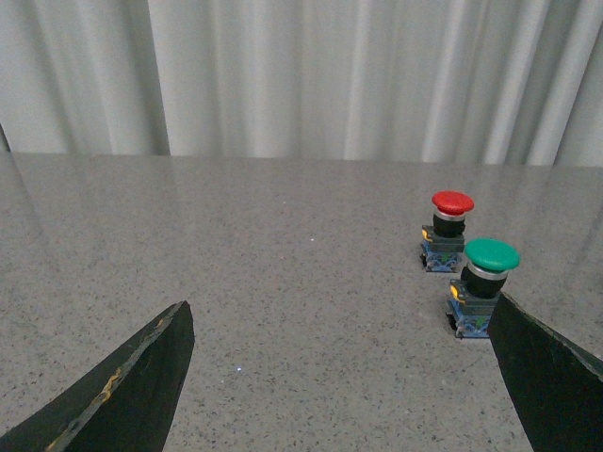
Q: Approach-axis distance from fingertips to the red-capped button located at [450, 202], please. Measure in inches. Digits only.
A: 9.4
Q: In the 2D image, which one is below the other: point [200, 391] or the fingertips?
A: point [200, 391]
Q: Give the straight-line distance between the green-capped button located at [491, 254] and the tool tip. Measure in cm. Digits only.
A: 21.2
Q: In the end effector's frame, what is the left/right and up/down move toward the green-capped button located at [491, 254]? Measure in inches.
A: right by 5.0 and down by 3.3
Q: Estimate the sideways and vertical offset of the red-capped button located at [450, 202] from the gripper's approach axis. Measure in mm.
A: right by 130 and down by 85
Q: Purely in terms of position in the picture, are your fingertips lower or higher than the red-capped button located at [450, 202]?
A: lower
